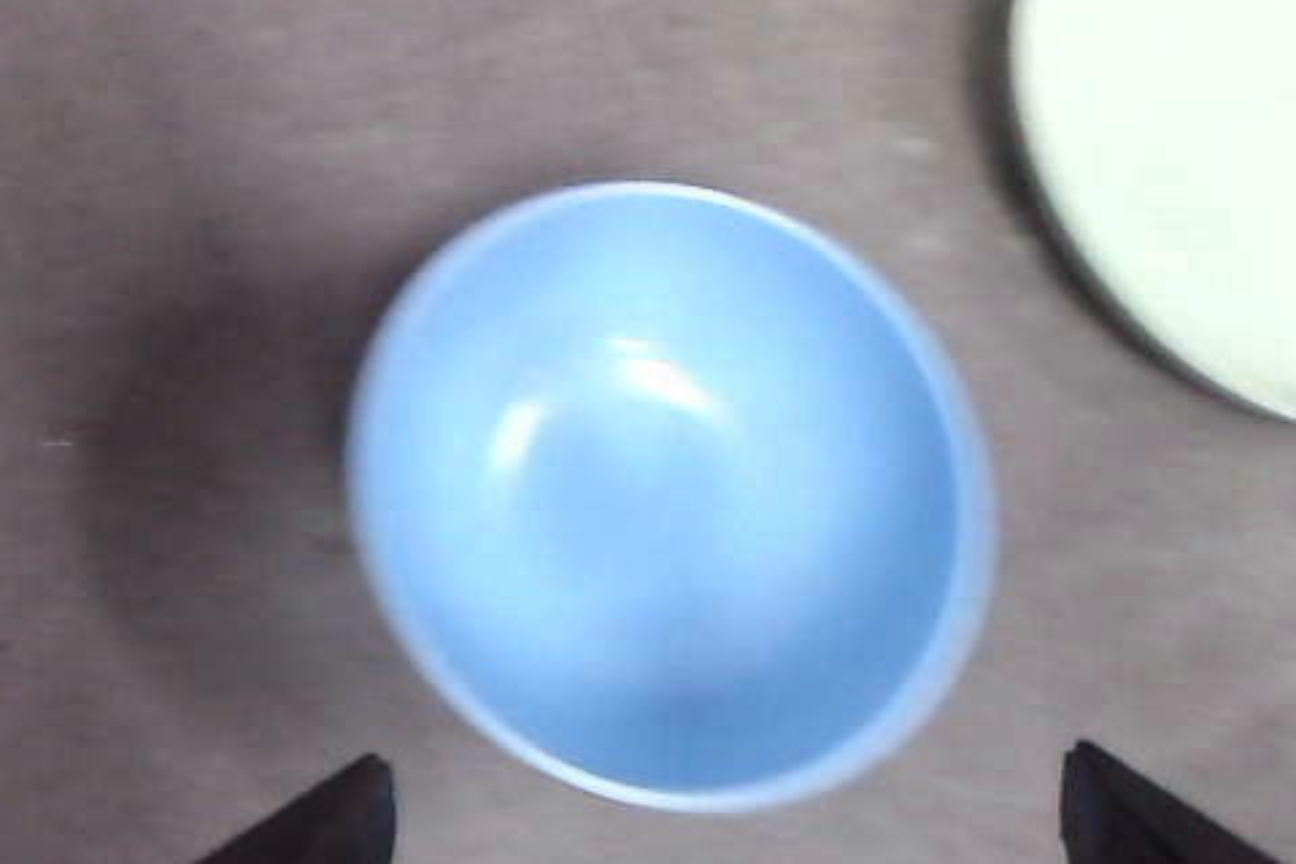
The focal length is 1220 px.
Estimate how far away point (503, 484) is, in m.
0.290
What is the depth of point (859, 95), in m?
0.365
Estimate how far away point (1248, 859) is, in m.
0.095
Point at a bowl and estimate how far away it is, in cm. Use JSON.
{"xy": [668, 490], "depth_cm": 30.4}
